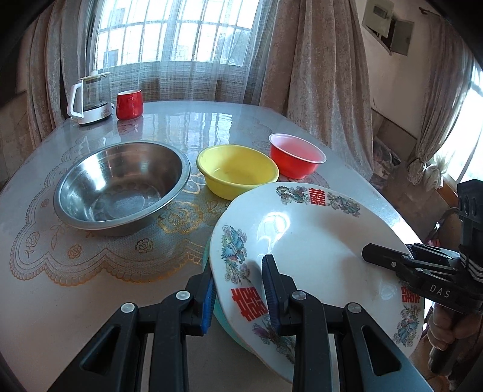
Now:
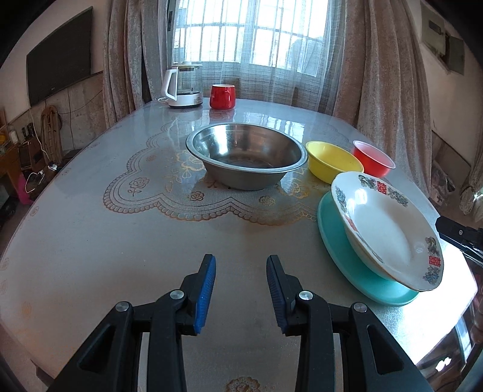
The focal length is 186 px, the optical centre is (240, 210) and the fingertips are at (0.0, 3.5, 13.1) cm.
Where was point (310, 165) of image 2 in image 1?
[206, 180]
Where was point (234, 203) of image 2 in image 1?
[108, 256]
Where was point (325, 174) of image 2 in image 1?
[224, 191]
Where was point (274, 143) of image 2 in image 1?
[156, 161]
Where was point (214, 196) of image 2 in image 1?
[91, 250]
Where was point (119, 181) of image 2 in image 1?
[19, 238]
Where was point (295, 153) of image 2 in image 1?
[178, 172]
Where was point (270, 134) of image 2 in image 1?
[152, 150]
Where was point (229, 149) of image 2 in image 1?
[106, 180]
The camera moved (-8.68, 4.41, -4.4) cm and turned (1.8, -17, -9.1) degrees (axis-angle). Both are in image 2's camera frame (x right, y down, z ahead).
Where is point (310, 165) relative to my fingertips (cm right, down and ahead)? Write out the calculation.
In image 1: (206, 180)
Lens distortion: too large to triangulate
Depth by eye ≈ 29.4 cm
Right of the camera ≈ 12.0 cm
Down from the camera ≈ -7.7 cm
From the fingertips = (right, down, depth) − fingertips = (12.0, -7.7, 29.4) − (0.0, 3.5, 13.1) = (12.0, -11.2, 16.3) cm
Would the fingertips close on that exact spot? no
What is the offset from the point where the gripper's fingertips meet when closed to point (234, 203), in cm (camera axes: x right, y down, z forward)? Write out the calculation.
In image 1: (108, 256)
Lens distortion: too large to triangulate
Depth by eye ≈ 23.3 cm
Right of the camera = (x − centre x) × depth / focal length = (234 − 240) × 23.3 / 186 = -0.8 cm
Down from the camera = (y − centre y) × depth / focal length = (203 − 210) × 23.3 / 186 = -0.9 cm
From the fingertips = (right, down, depth) − fingertips = (-0.8, -0.9, 23.3) − (0.0, 3.5, 13.1) = (-0.8, -4.4, 10.2) cm
Would the fingertips close on that exact spot? no
